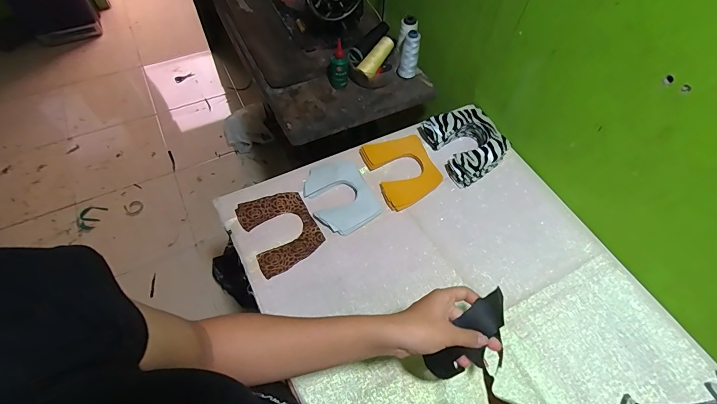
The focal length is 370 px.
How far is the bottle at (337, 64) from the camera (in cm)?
86.1
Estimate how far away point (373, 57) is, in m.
0.858
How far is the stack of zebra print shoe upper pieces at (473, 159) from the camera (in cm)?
77.4
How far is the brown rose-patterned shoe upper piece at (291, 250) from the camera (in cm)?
67.8
